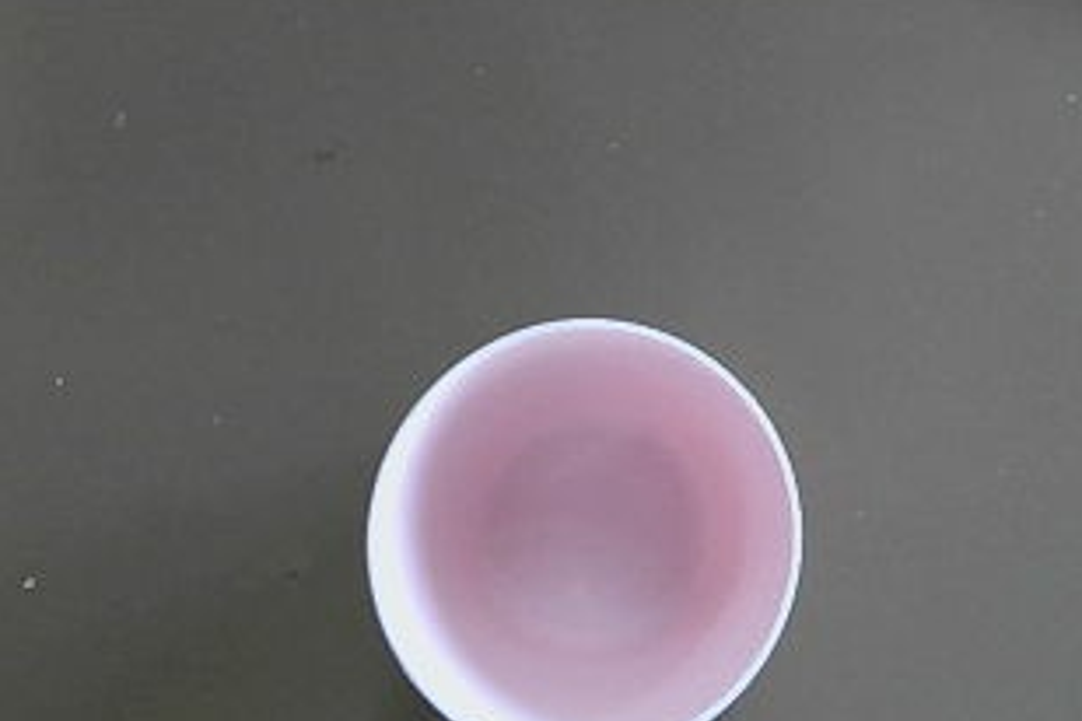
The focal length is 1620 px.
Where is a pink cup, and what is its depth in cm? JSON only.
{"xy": [586, 509], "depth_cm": 36.6}
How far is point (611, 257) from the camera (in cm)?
37.8
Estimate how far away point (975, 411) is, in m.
0.37
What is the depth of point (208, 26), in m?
0.38
